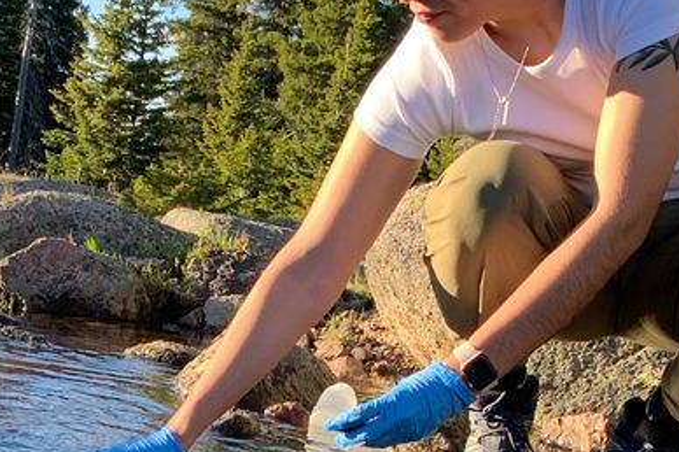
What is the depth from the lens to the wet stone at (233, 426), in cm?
441.4
